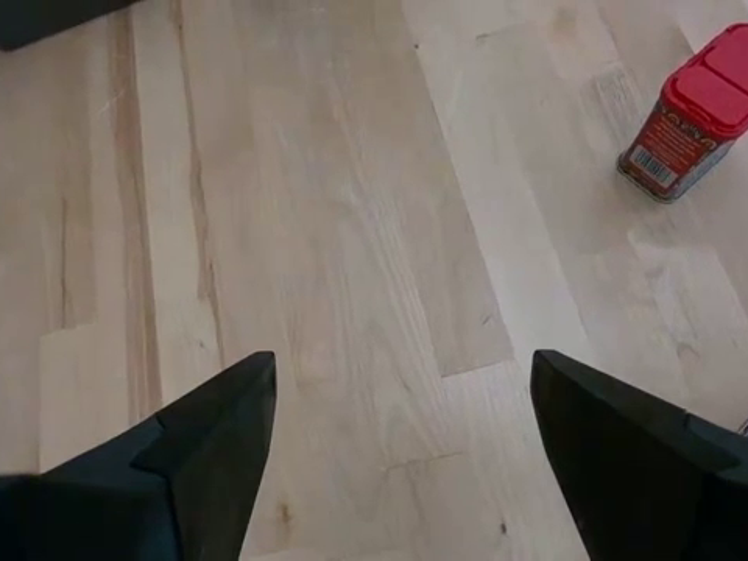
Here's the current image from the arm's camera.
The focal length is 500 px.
How far should you strafe to line up with the red-lidded spice box seen at (736, 78) in cm?
Answer: 19 right
Camera-to-red-lidded spice box seen at (736, 78) range in cm? Just the number.
Answer: 26
